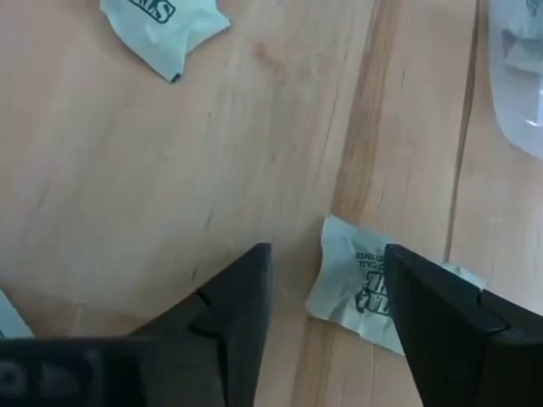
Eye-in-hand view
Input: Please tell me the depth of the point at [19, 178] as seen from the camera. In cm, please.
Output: 10.1
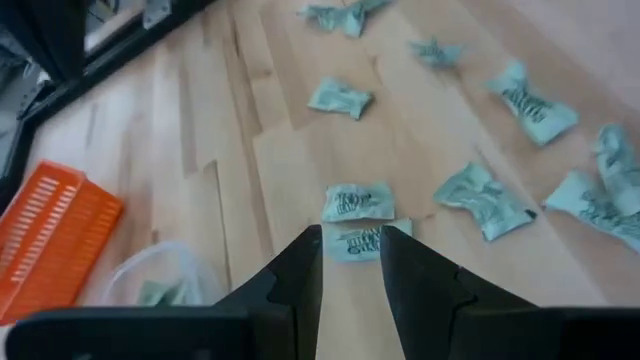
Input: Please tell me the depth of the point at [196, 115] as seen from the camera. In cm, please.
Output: 36.6
